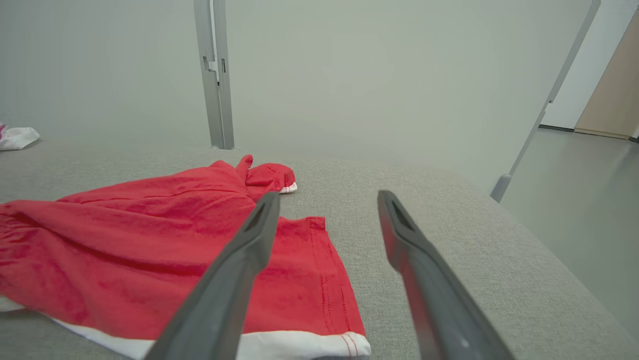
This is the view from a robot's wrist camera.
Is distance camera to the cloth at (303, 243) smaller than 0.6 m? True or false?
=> True.
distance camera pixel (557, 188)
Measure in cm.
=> 191.0 cm.
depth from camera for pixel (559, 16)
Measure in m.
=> I'd estimate 0.625 m.
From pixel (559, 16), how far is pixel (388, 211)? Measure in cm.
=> Best guess: 93.8 cm.
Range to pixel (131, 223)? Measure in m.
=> 0.230 m or so.
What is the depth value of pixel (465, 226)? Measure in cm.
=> Around 35.1 cm.
